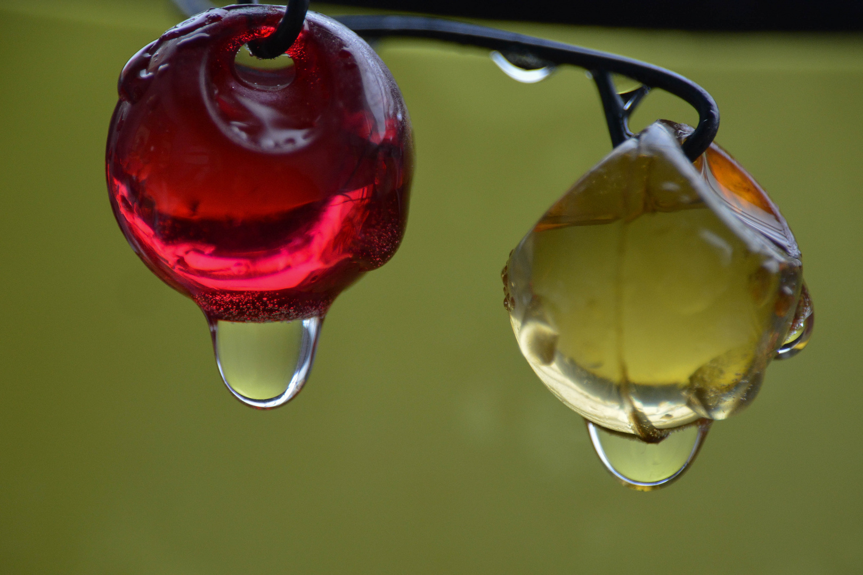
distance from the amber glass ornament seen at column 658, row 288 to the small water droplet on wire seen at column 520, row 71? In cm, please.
2.1 centimetres
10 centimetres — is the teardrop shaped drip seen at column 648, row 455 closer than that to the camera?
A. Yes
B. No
A
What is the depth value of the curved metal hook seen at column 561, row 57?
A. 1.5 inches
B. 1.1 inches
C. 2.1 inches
C
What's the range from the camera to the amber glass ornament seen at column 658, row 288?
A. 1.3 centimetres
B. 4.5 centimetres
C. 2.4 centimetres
B
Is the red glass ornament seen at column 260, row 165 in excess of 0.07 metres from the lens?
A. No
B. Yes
A
